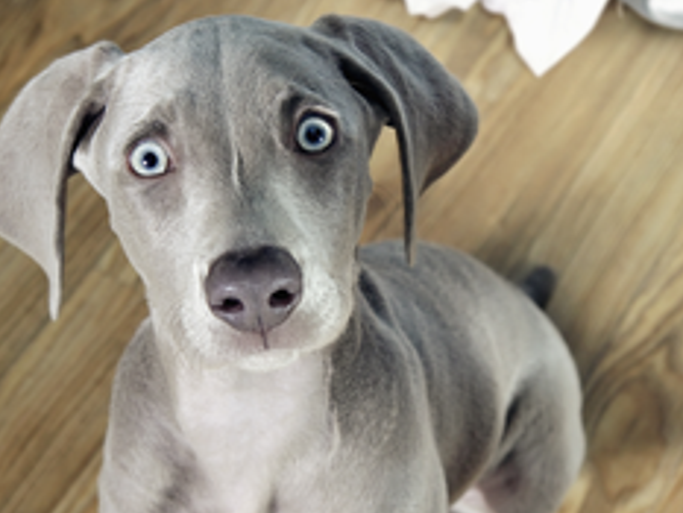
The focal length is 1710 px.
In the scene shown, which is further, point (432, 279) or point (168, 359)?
point (432, 279)

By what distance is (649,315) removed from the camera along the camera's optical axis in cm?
229

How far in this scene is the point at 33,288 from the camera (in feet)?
7.51

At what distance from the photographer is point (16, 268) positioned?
7.55 feet

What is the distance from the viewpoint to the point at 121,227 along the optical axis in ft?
4.21

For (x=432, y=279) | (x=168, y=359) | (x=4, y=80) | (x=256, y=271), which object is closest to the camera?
(x=256, y=271)

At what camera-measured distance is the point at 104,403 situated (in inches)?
87.1

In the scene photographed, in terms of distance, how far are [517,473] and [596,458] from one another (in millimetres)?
339

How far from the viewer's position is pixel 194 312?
1219 millimetres

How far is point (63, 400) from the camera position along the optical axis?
222 cm

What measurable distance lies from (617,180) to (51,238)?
47.5 inches

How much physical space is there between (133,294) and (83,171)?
3.15ft

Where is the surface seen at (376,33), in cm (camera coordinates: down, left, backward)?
(-18, -3, -138)

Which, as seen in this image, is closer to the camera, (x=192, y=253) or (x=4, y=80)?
(x=192, y=253)

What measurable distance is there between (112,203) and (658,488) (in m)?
1.11

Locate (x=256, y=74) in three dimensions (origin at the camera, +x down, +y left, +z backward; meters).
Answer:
(-0.13, 0.06, -1.21)

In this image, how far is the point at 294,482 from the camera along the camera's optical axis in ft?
4.73

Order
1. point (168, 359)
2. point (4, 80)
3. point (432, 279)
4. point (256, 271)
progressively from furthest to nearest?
1. point (4, 80)
2. point (432, 279)
3. point (168, 359)
4. point (256, 271)

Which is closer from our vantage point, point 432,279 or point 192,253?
point 192,253

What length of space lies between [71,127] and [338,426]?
336 mm

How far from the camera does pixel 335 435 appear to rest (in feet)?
4.67

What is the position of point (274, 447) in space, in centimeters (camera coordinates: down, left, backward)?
(16, 6, -142)

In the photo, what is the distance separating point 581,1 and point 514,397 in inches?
33.9
